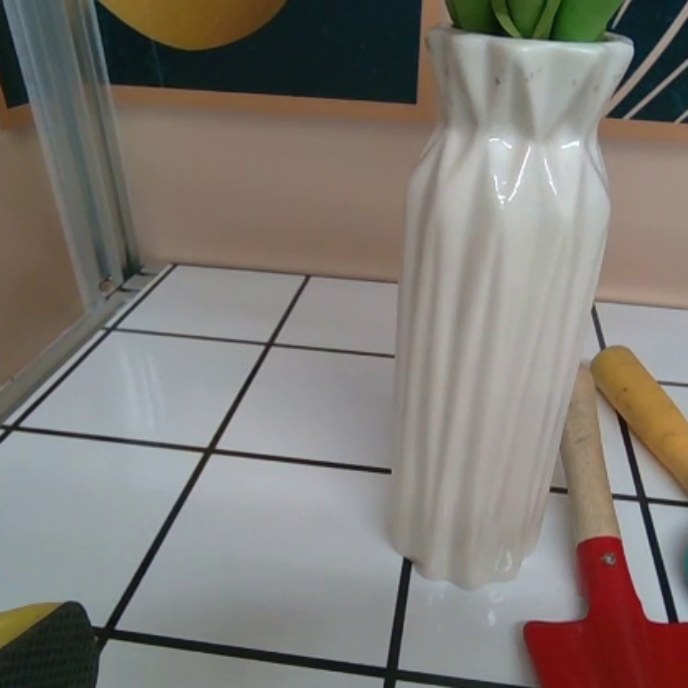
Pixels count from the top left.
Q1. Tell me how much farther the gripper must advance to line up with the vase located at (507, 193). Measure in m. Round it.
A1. About 0.10 m

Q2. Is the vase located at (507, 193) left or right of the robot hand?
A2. Right

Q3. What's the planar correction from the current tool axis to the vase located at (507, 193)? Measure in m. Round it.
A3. 0.02 m right, then 0.05 m up

